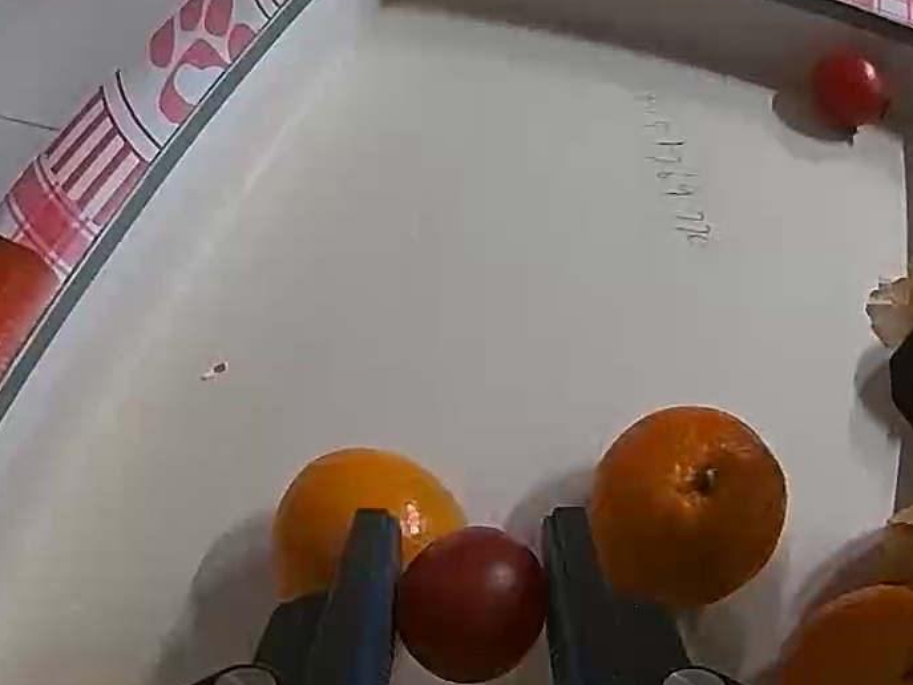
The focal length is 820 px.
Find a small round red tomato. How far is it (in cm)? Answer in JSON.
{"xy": [472, 604], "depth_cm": 10.7}
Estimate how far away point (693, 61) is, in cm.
24.8
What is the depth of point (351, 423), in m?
0.180
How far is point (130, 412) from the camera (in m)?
0.181
